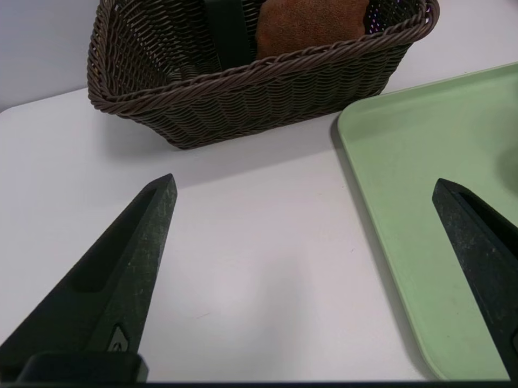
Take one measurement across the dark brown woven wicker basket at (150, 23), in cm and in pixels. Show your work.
True size ~ 26.9 cm
Edge pixels: (88, 74), (390, 74)
Size in the image = 390 - 88 = 302 px
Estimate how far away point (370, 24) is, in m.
0.370
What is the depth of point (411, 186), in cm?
30.2
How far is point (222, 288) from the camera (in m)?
0.280
